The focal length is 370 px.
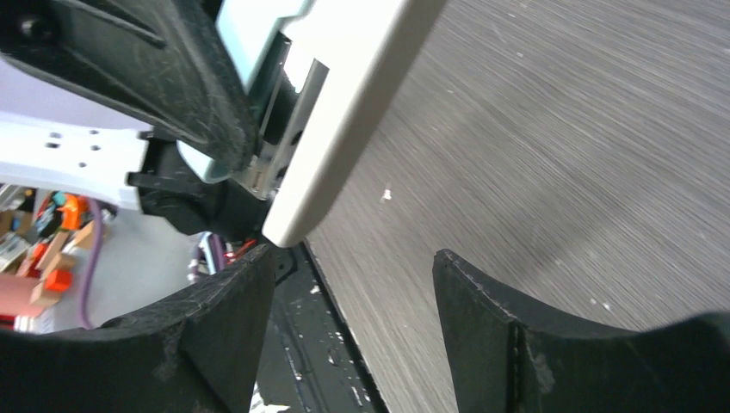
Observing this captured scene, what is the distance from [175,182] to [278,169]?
0.876ft

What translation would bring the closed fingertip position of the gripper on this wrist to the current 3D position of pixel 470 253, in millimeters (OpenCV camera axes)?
(95, 17, 161)

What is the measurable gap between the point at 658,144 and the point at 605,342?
11.81 inches

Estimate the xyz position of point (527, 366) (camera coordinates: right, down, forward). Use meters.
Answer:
(0.030, 0.028, 0.066)

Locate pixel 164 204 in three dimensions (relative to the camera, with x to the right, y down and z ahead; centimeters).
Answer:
(-17.7, -0.6, 33.5)

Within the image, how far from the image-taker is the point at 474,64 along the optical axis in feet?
1.255

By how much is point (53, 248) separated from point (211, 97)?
2.603 ft

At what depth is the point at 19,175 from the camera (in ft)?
1.012

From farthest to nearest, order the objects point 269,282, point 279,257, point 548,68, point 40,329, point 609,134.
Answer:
point 40,329 → point 279,257 → point 548,68 → point 609,134 → point 269,282

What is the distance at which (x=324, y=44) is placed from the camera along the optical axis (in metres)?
0.080

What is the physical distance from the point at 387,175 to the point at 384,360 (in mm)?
178

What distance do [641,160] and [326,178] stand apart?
28.0cm

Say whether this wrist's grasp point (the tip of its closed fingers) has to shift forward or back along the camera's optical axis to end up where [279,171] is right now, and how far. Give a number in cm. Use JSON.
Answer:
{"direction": "back", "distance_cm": 4.1}

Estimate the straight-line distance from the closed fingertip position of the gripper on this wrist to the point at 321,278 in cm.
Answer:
24.0

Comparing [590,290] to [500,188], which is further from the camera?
[500,188]

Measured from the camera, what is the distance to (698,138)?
10.19 inches

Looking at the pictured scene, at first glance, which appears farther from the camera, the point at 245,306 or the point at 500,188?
the point at 500,188

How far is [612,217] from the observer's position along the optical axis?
0.878 ft

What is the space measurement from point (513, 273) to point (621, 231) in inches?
3.11

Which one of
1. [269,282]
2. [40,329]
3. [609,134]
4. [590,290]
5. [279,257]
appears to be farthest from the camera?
[40,329]

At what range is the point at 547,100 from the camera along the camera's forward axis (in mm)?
327

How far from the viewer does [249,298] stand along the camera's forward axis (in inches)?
4.50

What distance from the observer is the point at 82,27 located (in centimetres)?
10.0

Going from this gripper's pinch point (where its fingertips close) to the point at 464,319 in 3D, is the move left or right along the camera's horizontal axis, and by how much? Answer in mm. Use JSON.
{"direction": "right", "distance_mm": 32}

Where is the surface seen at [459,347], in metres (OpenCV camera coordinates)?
(0.029, 0.040, 0.110)

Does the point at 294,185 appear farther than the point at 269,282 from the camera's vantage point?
No

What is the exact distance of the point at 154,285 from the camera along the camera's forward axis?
51.0 centimetres
